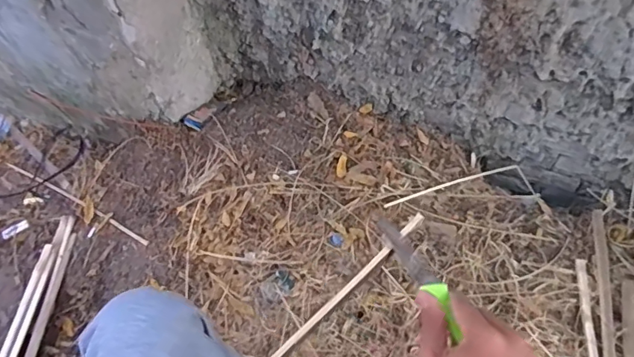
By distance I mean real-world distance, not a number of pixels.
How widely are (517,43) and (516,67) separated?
4.9 centimetres

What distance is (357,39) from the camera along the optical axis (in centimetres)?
101.3

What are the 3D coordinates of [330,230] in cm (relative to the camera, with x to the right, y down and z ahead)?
(2.9, 10.9, 99.6)

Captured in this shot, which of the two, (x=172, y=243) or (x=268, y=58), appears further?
(x=268, y=58)

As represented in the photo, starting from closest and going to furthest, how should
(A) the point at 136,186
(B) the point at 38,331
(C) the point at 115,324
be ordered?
(C) the point at 115,324, (B) the point at 38,331, (A) the point at 136,186

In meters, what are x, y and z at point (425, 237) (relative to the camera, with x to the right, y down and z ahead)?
(0.221, 0.121, 0.966)

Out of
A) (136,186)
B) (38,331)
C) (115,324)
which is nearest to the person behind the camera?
(115,324)

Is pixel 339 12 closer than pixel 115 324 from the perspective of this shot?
No

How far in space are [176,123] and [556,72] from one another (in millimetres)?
804

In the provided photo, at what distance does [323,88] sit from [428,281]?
31.07 inches

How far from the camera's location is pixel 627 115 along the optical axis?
0.879 m

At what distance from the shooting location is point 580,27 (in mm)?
801

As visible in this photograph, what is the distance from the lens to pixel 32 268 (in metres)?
1.042

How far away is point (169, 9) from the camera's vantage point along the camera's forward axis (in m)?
1.039

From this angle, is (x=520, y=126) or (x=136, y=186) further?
(x=136, y=186)

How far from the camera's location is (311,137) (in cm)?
110.8

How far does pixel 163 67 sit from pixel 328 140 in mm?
391

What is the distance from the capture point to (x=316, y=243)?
988 millimetres

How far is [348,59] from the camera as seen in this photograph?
1.061 meters

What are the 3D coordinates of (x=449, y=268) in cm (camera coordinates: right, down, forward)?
(25.9, 17.6, 92.5)

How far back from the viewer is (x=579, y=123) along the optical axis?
0.935 meters

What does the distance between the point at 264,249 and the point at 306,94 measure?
380 mm

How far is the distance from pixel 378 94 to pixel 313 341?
555 millimetres
